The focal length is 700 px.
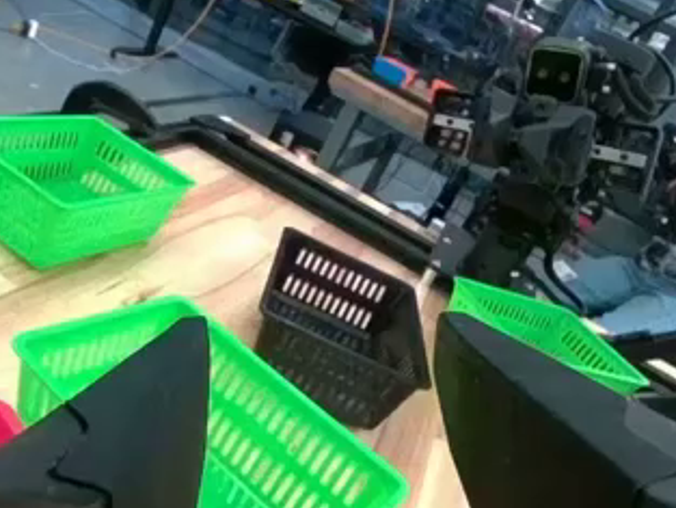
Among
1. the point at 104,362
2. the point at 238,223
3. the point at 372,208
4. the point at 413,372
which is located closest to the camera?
the point at 104,362

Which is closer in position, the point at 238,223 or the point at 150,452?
the point at 150,452

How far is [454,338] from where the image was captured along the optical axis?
10.1 cm

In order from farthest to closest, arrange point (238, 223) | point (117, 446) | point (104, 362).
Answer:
point (238, 223) → point (104, 362) → point (117, 446)

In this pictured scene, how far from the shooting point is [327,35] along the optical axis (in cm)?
327.8

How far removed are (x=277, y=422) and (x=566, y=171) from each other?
1.123 feet

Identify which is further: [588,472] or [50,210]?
[50,210]

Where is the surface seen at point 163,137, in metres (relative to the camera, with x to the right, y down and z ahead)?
(-0.187, -0.124, 0.725)

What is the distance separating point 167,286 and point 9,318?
0.432 feet

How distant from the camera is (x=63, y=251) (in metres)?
0.443

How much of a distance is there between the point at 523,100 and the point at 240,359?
37.6 centimetres

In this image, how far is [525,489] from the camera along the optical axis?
3.23 inches

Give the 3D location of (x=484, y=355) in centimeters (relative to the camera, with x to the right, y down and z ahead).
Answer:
(1.8, 1.3, 9.2)

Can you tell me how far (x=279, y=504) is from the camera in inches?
13.60

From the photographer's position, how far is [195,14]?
375.3 centimetres

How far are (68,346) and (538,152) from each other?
0.402 m

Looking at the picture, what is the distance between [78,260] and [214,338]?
156 millimetres

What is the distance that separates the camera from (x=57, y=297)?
0.414m

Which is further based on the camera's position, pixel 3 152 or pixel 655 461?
pixel 3 152

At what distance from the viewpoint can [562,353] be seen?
0.660 meters

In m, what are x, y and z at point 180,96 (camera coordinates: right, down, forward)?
(-0.780, -0.777, 3.359)

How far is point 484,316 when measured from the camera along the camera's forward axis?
63.8 centimetres

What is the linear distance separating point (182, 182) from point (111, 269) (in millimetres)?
95
